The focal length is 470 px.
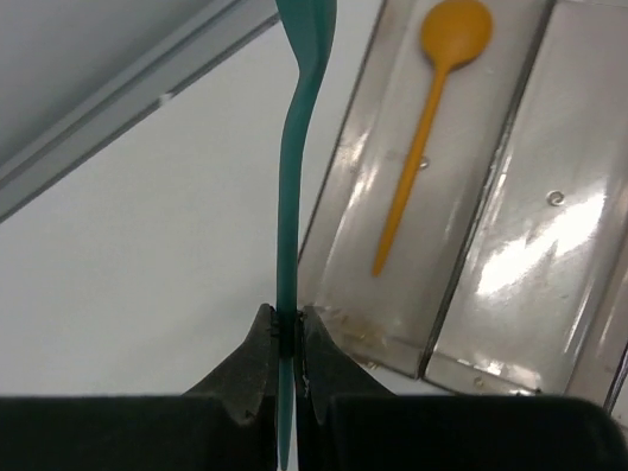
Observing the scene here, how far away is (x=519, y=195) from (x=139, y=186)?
26.1 cm

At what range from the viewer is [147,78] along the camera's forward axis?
1.159 feet

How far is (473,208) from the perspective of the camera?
0.281m

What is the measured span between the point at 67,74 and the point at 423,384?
0.333m

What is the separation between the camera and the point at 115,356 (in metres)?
0.343

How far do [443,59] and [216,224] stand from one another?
0.180 meters

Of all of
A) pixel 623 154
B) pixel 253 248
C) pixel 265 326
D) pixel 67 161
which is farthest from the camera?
pixel 67 161

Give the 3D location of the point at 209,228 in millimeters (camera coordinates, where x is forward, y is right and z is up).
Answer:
(329, -74, 5)

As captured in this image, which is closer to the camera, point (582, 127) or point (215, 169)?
point (582, 127)

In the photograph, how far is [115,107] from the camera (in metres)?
0.361

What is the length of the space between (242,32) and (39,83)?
6.12 inches

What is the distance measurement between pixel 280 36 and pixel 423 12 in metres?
0.095

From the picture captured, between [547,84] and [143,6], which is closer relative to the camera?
[547,84]

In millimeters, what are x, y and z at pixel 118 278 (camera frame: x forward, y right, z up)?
(347, -149, -33)

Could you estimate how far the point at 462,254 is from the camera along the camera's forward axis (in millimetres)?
281

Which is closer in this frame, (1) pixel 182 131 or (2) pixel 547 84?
(2) pixel 547 84

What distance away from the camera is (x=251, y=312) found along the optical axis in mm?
317

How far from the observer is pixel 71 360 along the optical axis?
1.163ft

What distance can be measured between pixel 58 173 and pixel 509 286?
34.7 centimetres

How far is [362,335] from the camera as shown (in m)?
0.294

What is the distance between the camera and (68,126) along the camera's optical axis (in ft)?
1.225

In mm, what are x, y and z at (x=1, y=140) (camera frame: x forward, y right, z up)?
(369, -256, 78)

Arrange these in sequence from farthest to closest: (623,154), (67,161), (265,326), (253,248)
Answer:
(67,161) → (253,248) → (623,154) → (265,326)
